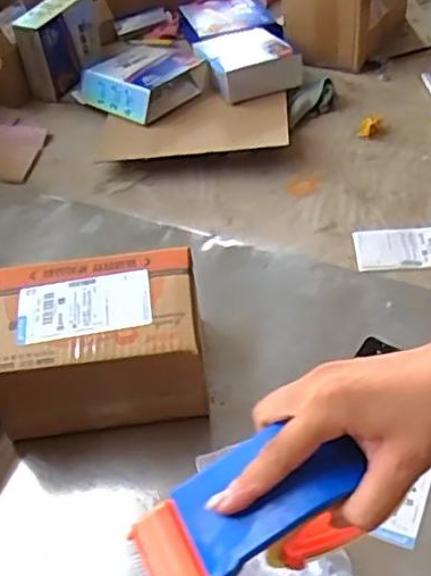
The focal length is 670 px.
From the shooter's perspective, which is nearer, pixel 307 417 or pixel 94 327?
pixel 307 417

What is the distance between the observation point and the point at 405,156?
105.1 cm

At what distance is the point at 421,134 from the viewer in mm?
1085

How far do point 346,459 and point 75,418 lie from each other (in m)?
0.39

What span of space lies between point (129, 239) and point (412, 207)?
0.41 meters

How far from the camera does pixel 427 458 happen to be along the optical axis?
1.115 feet

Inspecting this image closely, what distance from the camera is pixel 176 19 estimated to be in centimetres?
146.2

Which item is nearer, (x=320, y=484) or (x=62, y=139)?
(x=320, y=484)

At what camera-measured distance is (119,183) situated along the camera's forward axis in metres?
1.09

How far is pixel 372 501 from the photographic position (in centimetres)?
34.2

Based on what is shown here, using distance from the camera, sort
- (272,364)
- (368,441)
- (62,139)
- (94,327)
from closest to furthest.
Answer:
1. (368,441)
2. (94,327)
3. (272,364)
4. (62,139)

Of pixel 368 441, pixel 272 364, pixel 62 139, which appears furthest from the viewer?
pixel 62 139

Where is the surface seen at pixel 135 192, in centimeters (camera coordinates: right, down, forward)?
(-12.6, -14.9, 106.7)

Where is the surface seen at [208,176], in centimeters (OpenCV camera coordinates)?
(-1.1, -17.4, 106.1)

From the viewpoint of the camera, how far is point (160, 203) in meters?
1.04

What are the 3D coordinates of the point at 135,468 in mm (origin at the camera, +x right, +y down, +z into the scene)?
(-82, 186, 685)

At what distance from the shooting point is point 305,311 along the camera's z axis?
79.5 cm

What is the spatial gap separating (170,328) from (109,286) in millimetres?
91

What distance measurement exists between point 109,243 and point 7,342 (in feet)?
1.06

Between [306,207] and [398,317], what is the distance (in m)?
0.28

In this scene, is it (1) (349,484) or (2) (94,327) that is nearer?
(1) (349,484)

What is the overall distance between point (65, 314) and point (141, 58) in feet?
2.39

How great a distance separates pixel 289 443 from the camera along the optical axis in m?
0.35
